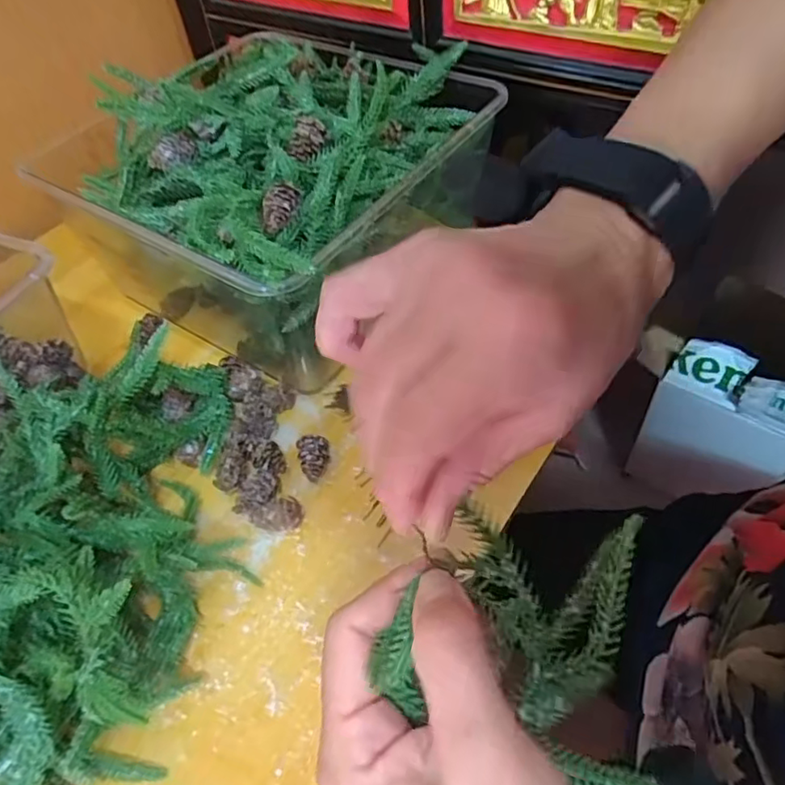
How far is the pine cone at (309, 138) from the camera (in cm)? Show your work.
Edges: (315, 117), (300, 161)
True size ≈ 3.3 cm
Apparent size = √((315 − 300)² + (161 − 117)²) = 46 px
Focal length ≈ 600 px
Depth = focal length × true size / apparent size = 600 × 3.3 / 46 = 43.0 cm
